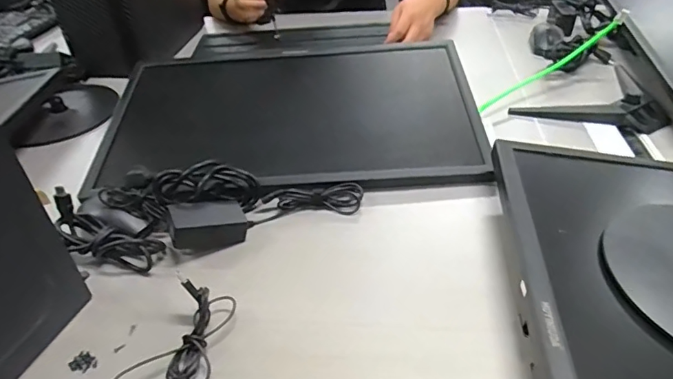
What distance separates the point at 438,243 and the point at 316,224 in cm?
15.0

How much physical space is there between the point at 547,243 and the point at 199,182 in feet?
1.307

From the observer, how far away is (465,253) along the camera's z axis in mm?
572

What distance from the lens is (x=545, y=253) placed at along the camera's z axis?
47.8 cm

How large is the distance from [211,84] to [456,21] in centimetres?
61.4

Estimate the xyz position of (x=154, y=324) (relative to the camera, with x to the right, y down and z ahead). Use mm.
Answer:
(-188, 140, 519)

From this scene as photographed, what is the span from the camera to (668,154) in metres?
0.703

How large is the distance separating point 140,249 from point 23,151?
35.5 cm

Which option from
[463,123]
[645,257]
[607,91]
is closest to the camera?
[645,257]

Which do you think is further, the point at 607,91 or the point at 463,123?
the point at 607,91

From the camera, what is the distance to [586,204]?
54.0cm

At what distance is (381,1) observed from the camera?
60.27 inches

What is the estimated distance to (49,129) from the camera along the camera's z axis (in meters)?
0.814

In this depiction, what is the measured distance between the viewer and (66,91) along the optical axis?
2.954ft

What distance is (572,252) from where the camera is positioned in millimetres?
480

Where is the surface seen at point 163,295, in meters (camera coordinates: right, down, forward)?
(-0.186, 0.114, 0.540)

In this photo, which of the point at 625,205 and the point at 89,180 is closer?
the point at 625,205

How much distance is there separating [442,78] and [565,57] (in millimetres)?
226

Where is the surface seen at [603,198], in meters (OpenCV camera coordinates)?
(0.292, 0.009, 0.550)

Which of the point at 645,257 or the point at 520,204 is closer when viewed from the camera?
the point at 645,257

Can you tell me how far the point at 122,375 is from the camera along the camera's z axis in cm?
45.1

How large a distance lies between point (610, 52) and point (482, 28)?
26.4 centimetres

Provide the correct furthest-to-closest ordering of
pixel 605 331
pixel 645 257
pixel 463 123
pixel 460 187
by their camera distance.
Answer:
pixel 463 123 → pixel 460 187 → pixel 645 257 → pixel 605 331
